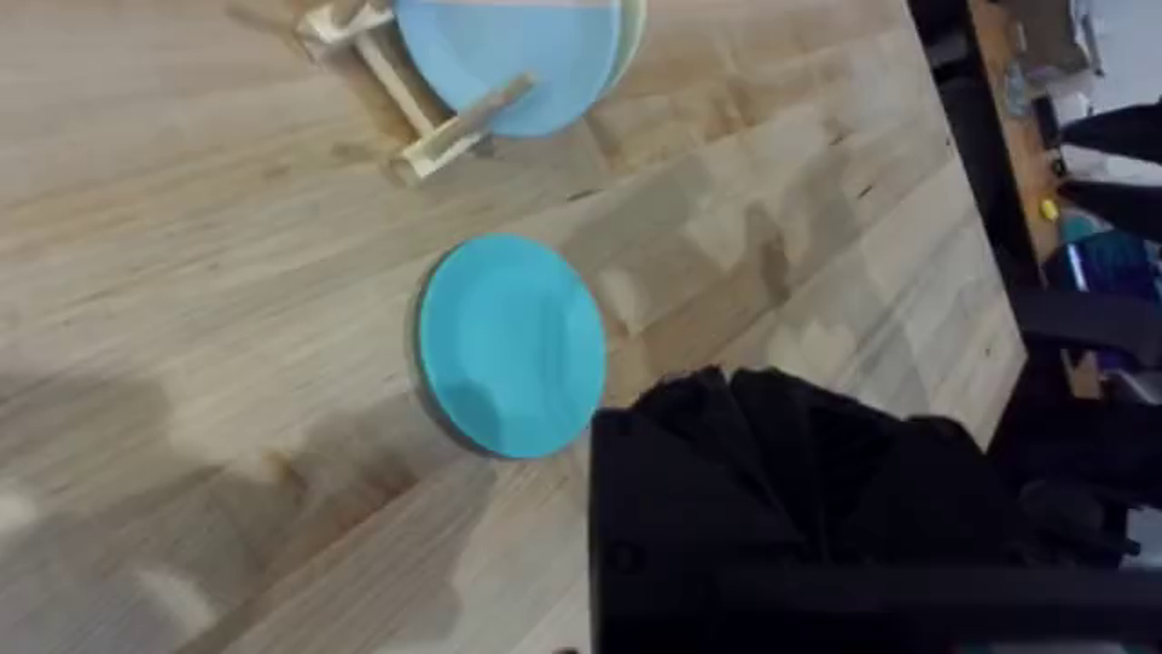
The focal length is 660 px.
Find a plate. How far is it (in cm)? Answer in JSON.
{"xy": [511, 333], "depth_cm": 33.8}
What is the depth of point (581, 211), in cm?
39.4
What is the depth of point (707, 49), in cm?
52.3
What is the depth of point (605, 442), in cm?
15.6
